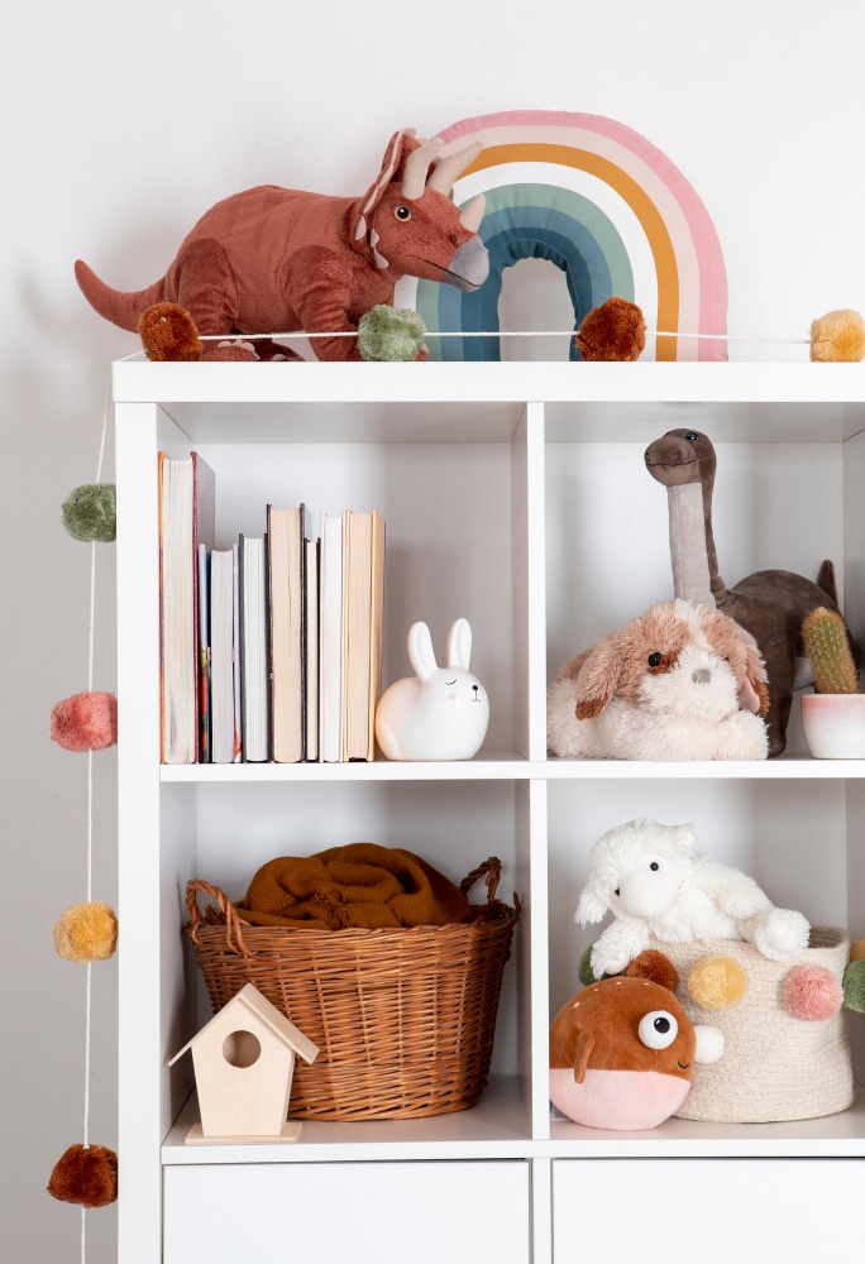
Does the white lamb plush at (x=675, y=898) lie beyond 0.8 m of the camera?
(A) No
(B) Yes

(B)

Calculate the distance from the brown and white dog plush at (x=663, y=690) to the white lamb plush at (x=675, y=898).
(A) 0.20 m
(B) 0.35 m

(A)

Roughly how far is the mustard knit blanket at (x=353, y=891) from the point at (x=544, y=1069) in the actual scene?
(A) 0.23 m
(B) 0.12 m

(A)

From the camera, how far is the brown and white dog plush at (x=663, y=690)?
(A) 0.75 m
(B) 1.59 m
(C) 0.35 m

(B)

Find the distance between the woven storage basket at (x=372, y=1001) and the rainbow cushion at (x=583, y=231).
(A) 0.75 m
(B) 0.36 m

(A)

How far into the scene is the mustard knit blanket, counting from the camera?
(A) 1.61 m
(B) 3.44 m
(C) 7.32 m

(A)

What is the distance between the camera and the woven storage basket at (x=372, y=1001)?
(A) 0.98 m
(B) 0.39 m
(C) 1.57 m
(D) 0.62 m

(C)

